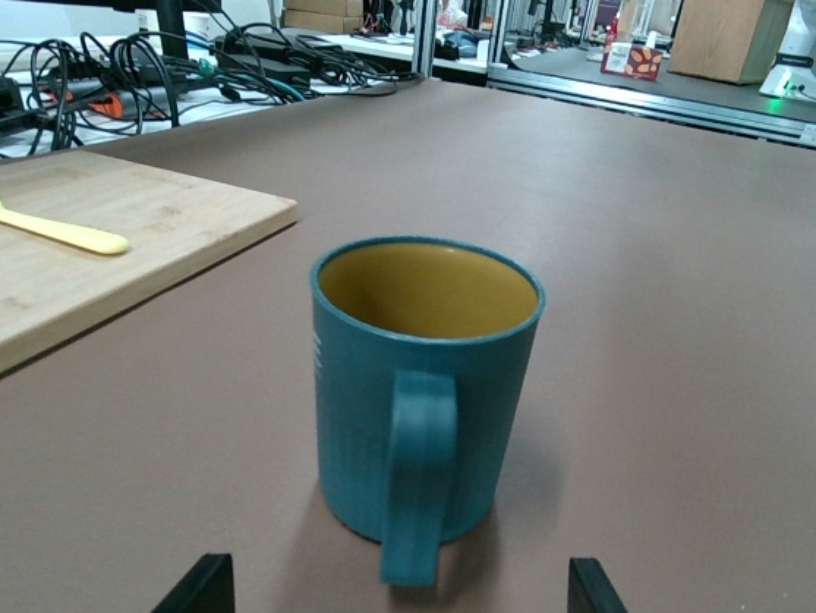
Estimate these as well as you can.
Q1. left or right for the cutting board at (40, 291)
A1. left

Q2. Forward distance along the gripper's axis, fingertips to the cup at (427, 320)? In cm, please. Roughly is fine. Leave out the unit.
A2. 8

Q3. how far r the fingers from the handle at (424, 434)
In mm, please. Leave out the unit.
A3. 41

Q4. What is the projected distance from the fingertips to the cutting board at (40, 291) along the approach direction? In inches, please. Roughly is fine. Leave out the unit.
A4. 6

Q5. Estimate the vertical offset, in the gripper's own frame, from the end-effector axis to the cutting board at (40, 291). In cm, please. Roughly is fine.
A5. up by 8

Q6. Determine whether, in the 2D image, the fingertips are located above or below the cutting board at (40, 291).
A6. below

